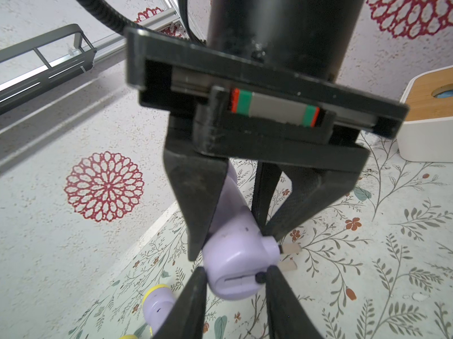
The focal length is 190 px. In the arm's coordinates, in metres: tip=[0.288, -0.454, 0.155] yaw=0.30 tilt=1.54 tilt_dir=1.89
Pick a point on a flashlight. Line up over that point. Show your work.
Flashlight: pixel (236, 257)
Going straight down, the gripper lands at: (240, 275)
Offset right in the picture: about 0.006 m, after correcting for the viewing angle (in raw pixels, the point is left of the landing spot)
Offset up in the picture: about -0.001 m
Picture right, in the arm's axes = (cos(yaw), sin(yaw)) = (cos(0.30), sin(0.30)) = (0.955, 0.296)
Picture up, in the arm's axes = (-sin(yaw), cos(yaw)) = (-0.296, 0.955)
Move = offset right * picture right + offset up * picture up = 0.006 * (0.955, 0.296) + (-0.001) * (-0.296, 0.955) = (0.006, 0.001) m
New position = tip + move = (0.288, -0.454) + (0.006, 0.001) = (0.294, -0.453) m
Distance to move = sqrt(0.006^2 + 0.001^2) = 0.006 m
Lined up before moving (within 0.02 m)? 0.006 < 0.02, so yes
